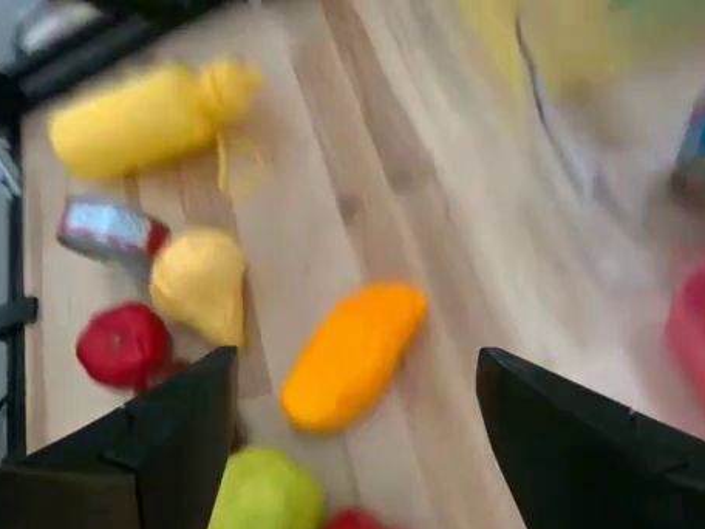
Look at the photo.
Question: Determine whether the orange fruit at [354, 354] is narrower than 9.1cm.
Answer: yes

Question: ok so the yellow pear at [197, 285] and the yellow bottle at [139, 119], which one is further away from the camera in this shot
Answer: Between the yellow pear at [197, 285] and the yellow bottle at [139, 119], the object deeper in the scene is the yellow bottle.

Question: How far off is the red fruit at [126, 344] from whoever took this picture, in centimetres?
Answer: The camera is separated from the red fruit at [126, 344] by 36.2cm.

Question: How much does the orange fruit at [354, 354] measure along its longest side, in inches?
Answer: The longest visible dimension of the orange fruit at [354, 354] is 4.5in.

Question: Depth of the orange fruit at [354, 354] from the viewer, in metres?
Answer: The camera sees the orange fruit at [354, 354] at a depth of 0.308m.

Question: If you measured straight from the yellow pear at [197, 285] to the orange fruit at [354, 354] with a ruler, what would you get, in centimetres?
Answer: distance from the yellow pear at [197, 285] to the orange fruit at [354, 354] is roughly 12.2cm

